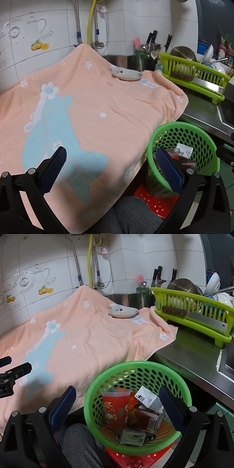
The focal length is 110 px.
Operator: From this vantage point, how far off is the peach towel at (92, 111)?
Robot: 0.364 m
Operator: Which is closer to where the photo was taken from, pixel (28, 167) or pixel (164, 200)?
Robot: pixel (28, 167)
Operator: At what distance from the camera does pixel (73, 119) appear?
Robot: 0.335 m
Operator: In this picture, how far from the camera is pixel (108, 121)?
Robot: 0.326 m
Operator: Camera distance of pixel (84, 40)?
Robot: 0.540 m
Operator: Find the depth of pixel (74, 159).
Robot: 0.225 m
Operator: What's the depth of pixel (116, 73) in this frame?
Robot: 0.652 m
